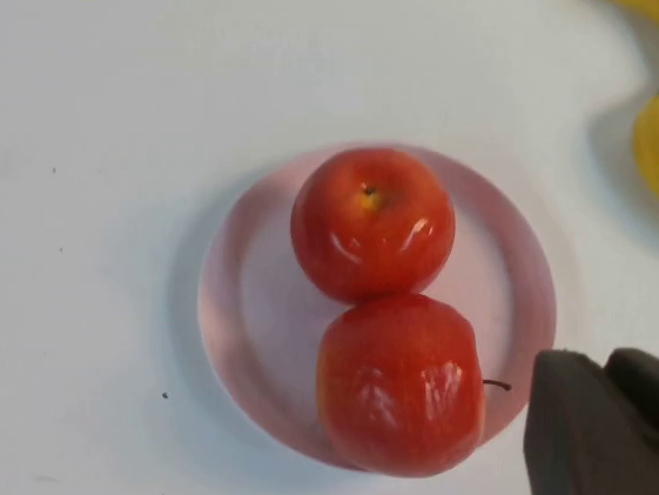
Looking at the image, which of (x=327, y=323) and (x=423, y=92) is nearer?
(x=327, y=323)

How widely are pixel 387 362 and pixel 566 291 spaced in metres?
0.150

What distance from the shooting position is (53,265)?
393 millimetres

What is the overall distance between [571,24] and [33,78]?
343mm

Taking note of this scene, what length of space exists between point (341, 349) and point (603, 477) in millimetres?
229

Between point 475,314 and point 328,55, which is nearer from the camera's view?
point 475,314

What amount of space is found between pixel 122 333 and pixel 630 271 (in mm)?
278

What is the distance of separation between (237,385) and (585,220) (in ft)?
0.710

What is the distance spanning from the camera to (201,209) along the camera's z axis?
40.9 centimetres

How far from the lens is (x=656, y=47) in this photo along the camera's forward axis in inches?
18.25

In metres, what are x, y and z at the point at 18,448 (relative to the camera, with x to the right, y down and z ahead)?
(-0.153, 0.099, 0.349)

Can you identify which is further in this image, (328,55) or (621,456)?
(328,55)

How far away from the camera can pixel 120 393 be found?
36.2 centimetres

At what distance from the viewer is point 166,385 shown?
365 millimetres

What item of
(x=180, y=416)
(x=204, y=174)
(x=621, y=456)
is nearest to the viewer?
(x=621, y=456)

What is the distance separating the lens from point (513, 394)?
1.170 ft

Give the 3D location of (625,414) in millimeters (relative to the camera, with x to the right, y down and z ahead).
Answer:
(37, 21, 90)

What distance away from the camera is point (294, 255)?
395 millimetres

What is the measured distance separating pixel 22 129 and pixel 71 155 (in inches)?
1.42

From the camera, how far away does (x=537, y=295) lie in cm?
37.4

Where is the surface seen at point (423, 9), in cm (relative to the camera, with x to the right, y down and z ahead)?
(6.1, -15.6, 47.4)

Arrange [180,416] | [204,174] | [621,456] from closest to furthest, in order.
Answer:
[621,456], [180,416], [204,174]

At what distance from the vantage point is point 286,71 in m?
0.452
